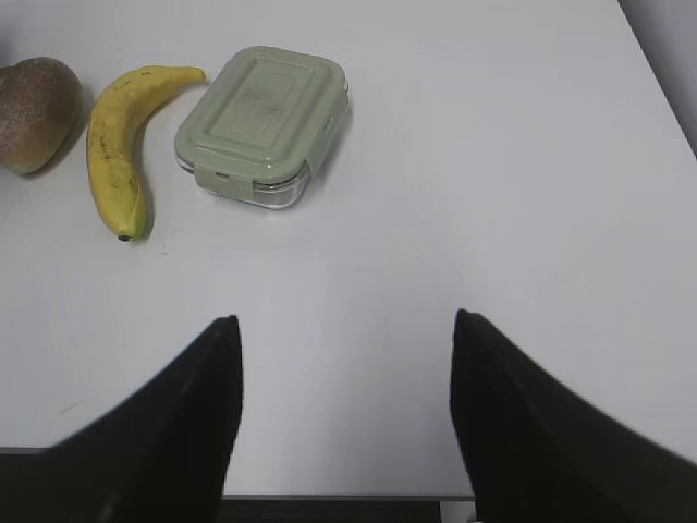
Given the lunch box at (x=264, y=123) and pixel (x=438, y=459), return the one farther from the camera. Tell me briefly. The lunch box at (x=264, y=123) is further away.
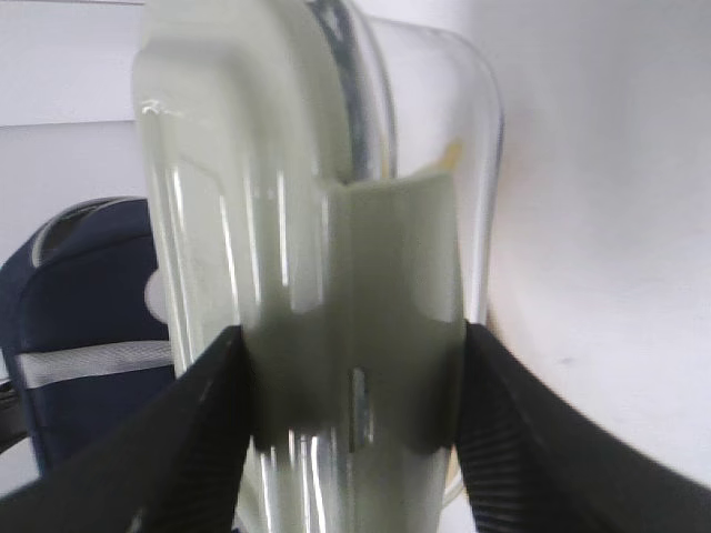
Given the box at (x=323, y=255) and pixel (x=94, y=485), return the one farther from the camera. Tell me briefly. The box at (x=323, y=255) is further away.
